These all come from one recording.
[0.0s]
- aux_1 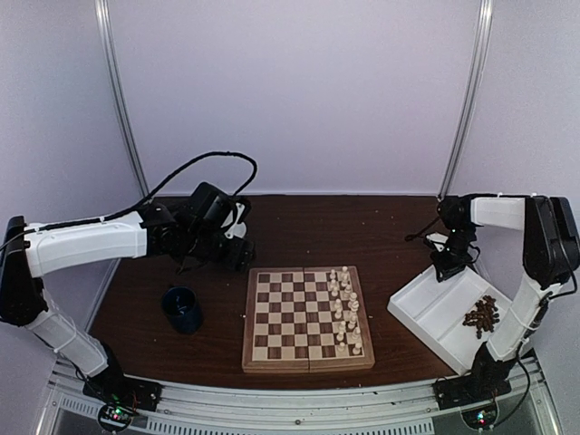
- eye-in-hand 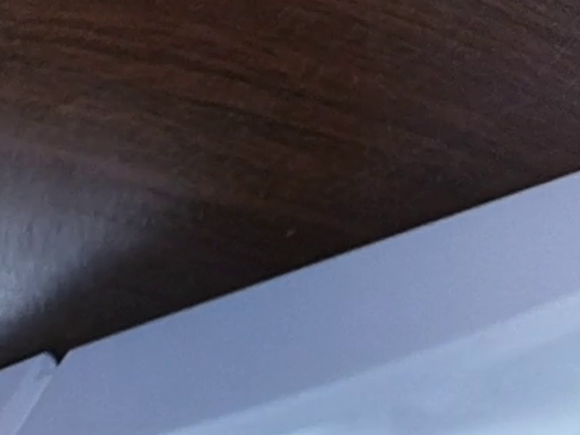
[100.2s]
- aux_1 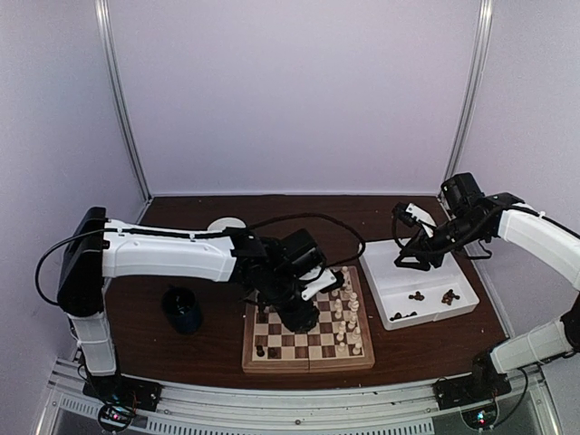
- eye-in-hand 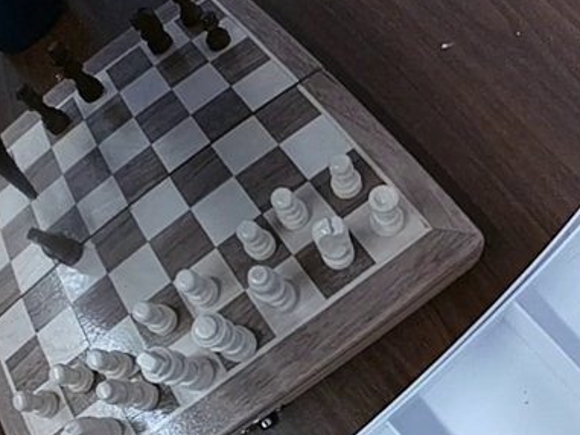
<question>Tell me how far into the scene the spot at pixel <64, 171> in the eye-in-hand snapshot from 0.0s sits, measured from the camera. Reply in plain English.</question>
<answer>Around 0.089m.</answer>
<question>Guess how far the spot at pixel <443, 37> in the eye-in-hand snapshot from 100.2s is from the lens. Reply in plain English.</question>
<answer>0.327m.</answer>
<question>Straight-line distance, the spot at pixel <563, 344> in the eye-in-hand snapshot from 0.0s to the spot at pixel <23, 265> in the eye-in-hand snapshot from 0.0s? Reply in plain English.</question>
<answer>0.113m or so.</answer>
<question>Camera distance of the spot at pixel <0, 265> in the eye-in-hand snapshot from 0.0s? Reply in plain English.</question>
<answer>It's roughly 0.092m from the lens.</answer>
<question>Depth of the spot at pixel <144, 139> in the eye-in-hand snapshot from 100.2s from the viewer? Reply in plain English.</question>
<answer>Around 0.317m.</answer>
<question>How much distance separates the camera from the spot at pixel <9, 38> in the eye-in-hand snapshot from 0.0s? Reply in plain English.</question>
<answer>About 0.083m.</answer>
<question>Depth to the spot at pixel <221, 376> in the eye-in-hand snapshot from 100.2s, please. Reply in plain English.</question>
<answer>0.247m from the camera.</answer>
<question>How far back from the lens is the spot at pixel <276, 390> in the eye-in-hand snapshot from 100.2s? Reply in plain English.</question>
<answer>It's about 0.238m away.</answer>
